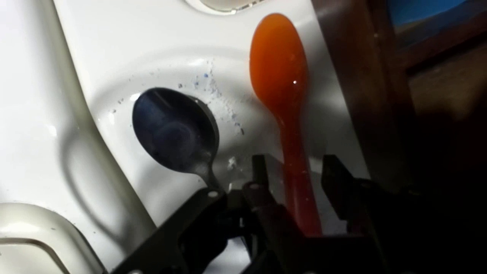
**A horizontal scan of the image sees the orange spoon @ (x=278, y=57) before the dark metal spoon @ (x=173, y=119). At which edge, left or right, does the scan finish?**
Left

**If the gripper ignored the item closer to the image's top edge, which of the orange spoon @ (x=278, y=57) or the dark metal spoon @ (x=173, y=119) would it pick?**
The dark metal spoon

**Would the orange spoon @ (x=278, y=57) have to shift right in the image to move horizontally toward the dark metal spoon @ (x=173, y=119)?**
No

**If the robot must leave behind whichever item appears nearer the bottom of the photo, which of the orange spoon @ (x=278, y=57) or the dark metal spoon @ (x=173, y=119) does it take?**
The orange spoon

